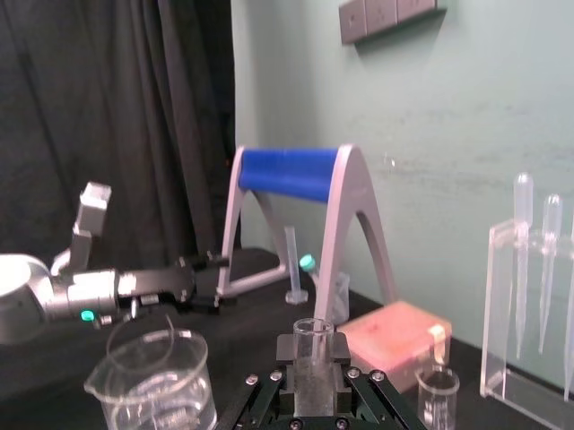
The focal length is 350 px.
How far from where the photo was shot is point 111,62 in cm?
110.6

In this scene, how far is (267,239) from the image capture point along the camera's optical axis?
1.422 m

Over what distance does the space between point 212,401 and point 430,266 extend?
0.640m

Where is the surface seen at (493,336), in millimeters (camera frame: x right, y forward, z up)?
(215, 371, -123)

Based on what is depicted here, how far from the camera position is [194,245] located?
116.0cm

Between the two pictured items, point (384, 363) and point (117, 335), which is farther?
point (117, 335)

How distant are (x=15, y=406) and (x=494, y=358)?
0.572 m

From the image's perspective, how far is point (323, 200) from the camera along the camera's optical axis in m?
0.447

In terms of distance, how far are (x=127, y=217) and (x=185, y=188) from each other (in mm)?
340

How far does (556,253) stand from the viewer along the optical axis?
1.017 feet

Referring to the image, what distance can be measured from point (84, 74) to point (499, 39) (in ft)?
3.697

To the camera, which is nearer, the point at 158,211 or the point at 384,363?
the point at 384,363

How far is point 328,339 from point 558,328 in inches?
24.84

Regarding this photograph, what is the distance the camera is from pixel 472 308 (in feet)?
2.450

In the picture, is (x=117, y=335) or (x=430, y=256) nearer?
(x=117, y=335)

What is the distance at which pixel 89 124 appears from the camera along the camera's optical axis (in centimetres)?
113.0

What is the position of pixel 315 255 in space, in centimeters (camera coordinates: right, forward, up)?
(8.4, 119.7, -11.9)

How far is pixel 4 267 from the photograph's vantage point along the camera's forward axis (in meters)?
0.418

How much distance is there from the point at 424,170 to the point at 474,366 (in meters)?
0.456

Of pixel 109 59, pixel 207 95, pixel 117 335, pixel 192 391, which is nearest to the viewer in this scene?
pixel 192 391

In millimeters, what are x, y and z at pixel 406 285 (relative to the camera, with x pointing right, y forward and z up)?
(292, 887, -163)

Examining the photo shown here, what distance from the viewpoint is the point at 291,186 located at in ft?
1.672

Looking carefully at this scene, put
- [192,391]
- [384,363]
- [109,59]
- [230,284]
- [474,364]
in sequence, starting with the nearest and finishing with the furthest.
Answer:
[192,391] < [384,363] < [474,364] < [230,284] < [109,59]
